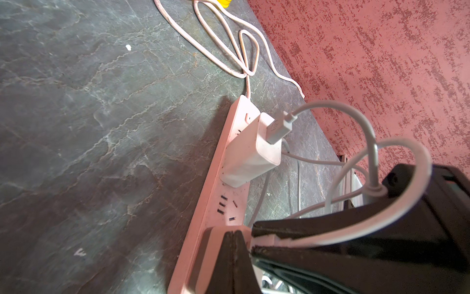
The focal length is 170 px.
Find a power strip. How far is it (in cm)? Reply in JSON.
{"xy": [221, 207], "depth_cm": 15.2}
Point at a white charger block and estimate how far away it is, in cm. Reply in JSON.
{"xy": [252, 155], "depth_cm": 12.6}
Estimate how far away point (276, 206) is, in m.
0.249
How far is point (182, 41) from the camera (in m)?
0.242
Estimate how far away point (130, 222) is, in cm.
12.7
